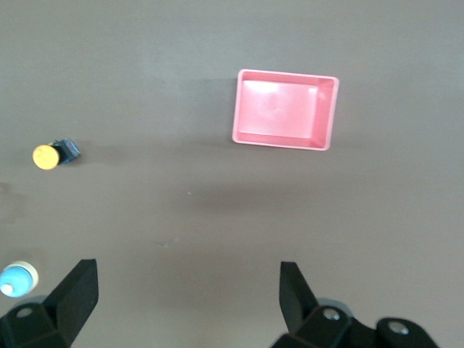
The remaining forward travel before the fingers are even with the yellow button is 315 millimetres.
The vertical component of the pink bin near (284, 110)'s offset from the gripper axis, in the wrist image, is 95 millimetres up.
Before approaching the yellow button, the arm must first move 241 millimetres left and 25 millimetres up.
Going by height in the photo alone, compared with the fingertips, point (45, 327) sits lower.
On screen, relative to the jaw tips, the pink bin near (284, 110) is higher.
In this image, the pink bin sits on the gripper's right.
